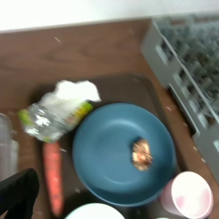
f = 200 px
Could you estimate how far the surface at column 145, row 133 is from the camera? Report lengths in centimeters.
Approximately 45 centimeters.
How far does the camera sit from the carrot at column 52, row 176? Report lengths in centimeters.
Approximately 37 centimeters.
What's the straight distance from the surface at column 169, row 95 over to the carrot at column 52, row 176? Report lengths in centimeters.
Approximately 35 centimeters.
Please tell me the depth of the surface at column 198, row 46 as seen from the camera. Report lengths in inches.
Approximately 24 inches.
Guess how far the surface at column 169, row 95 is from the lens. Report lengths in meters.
Approximately 0.53 meters.
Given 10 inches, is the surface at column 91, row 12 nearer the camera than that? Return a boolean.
False
